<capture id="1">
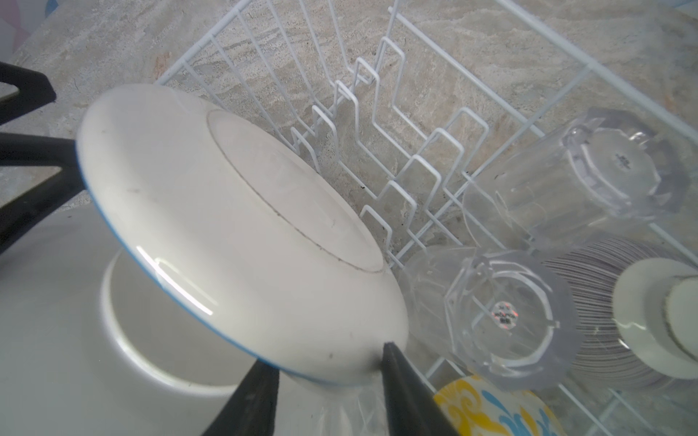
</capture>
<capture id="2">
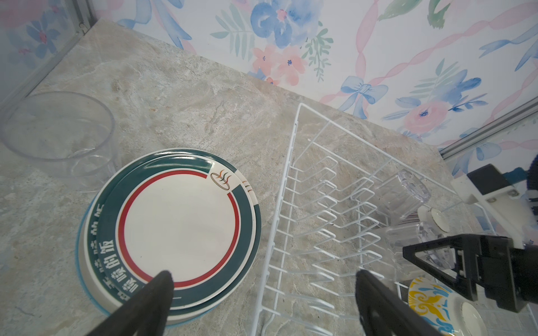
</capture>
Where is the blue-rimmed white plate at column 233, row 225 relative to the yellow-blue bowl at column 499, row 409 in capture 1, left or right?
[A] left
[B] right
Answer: A
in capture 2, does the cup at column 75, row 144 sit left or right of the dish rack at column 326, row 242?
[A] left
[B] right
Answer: A
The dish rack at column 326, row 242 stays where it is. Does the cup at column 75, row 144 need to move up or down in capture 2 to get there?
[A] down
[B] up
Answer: A
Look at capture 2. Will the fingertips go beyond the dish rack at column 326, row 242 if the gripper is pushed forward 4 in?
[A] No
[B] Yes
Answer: A
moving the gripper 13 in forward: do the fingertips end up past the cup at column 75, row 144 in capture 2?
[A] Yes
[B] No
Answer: A
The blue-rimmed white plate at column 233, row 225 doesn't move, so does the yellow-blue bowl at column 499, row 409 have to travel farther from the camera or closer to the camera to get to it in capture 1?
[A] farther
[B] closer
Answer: B
